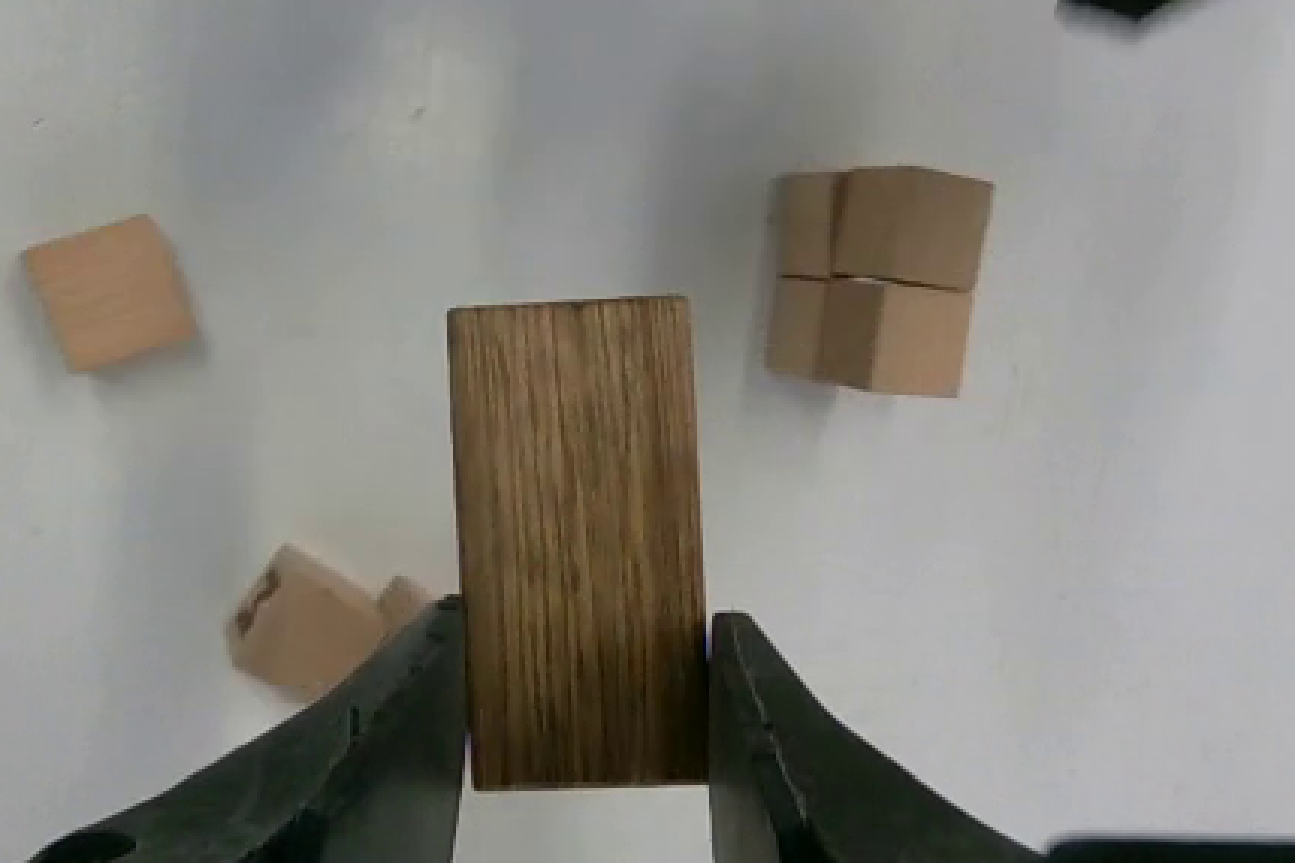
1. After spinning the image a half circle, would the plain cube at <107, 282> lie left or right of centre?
right
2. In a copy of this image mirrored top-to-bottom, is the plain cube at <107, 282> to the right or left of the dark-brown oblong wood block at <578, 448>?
left
